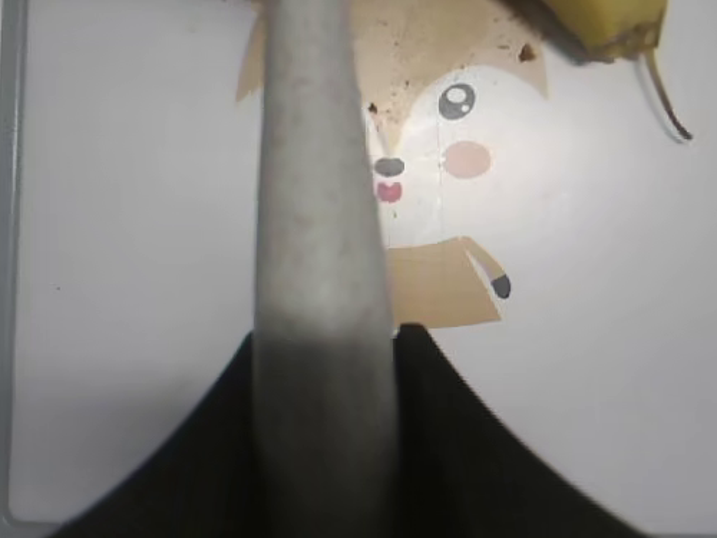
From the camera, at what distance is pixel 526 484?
76 millimetres

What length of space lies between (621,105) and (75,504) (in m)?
0.188

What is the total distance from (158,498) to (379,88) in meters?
0.149

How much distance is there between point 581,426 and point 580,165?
0.234 feet

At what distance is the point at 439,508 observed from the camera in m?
0.077

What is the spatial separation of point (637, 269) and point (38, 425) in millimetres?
172

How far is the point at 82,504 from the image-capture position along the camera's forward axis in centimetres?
19.9

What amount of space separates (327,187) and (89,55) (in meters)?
0.136

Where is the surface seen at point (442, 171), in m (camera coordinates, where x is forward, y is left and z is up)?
(0.197, -0.024, 0.027)

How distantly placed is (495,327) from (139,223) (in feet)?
0.344

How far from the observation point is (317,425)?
0.299ft

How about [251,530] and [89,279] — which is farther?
[89,279]

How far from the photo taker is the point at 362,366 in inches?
3.76

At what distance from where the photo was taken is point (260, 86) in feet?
0.657

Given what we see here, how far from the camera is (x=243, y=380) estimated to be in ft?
0.325

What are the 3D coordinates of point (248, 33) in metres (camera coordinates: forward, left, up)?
(0.201, 0.032, 0.068)

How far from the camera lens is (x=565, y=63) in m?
0.197

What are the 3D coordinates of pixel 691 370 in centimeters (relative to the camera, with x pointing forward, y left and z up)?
(19.4, -9.0, -2.7)

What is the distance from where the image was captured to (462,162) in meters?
0.197

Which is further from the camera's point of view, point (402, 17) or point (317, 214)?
point (402, 17)

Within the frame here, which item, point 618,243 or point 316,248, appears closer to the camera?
point 316,248
